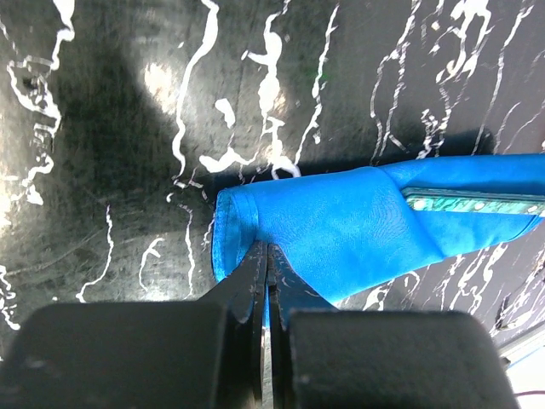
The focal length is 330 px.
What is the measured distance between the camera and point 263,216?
0.138 meters

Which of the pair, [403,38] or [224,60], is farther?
[403,38]

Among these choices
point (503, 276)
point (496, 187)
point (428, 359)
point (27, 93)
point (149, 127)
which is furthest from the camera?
point (503, 276)

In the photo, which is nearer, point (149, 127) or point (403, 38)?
point (149, 127)

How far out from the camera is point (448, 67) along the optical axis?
177 mm

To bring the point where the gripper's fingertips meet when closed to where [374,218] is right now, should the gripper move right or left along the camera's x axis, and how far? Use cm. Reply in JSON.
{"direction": "right", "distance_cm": 5.3}

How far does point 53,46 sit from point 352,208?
5.12 inches

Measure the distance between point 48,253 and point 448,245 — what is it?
0.208 m

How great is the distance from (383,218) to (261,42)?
0.103m

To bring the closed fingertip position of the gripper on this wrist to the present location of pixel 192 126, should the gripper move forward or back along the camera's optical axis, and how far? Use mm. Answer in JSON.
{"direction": "back", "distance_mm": 23}

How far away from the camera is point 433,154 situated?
20.7 centimetres

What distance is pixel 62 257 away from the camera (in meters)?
0.125

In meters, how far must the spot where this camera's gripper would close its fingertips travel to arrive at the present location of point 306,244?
0.017

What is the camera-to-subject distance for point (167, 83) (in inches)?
4.52

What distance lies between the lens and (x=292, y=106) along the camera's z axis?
143 millimetres

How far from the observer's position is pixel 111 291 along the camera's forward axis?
0.464ft

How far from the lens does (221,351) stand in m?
0.037

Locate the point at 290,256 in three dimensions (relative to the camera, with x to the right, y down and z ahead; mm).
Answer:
(8, 22, 148)

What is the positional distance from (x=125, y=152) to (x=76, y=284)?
0.059m

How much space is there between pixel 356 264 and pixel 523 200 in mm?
114

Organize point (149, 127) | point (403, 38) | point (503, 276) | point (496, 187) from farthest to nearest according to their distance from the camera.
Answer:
point (503, 276)
point (496, 187)
point (403, 38)
point (149, 127)

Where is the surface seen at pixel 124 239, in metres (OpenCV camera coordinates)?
(-0.060, 0.013, 0.133)

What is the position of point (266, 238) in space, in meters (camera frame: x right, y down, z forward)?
(-0.003, 0.013, 0.141)

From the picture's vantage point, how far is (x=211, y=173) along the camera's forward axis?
0.456ft

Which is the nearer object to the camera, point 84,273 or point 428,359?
point 428,359

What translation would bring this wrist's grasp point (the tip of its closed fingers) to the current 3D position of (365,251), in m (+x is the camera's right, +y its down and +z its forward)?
(0.049, 0.003, 0.020)

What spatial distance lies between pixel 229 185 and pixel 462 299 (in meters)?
0.314
